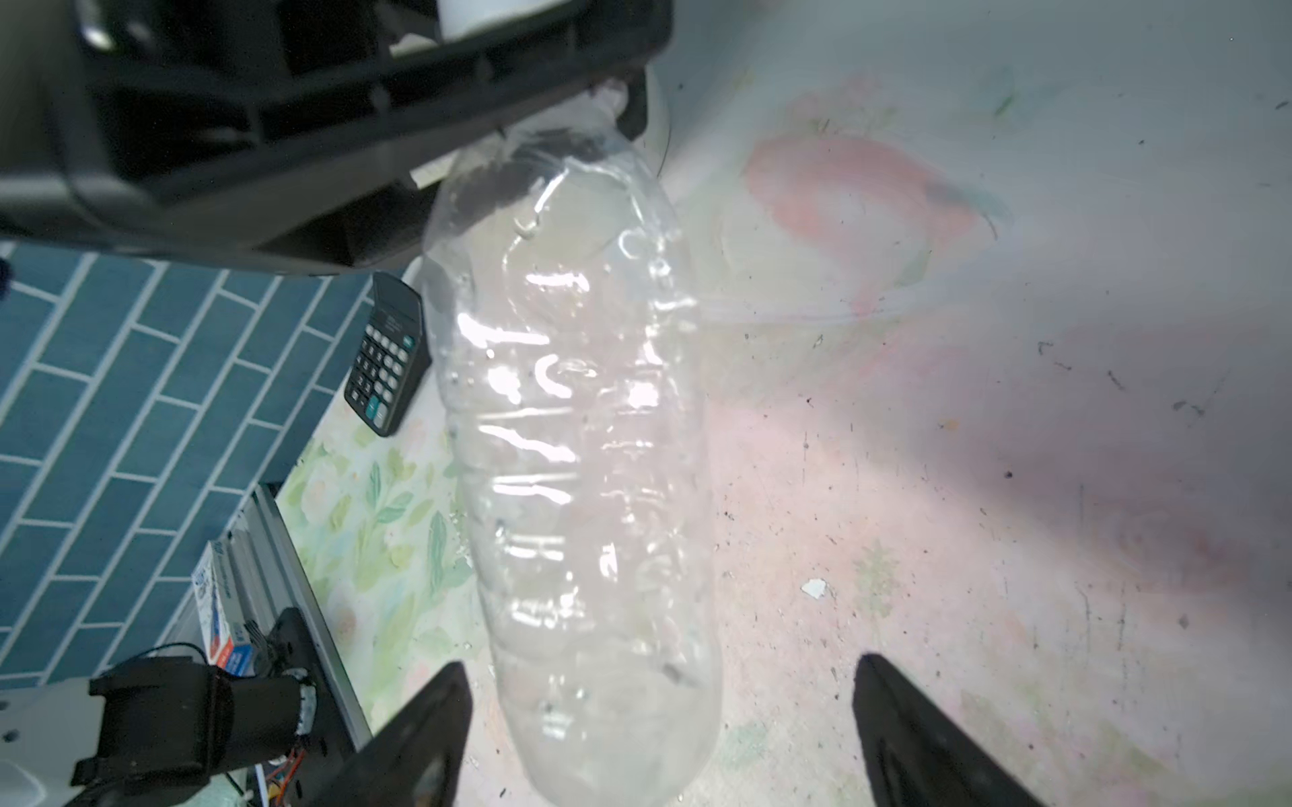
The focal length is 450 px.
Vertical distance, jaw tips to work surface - 18 cm
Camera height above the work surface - 27 cm
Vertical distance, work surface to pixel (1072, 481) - 0 cm
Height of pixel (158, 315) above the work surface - 15 cm
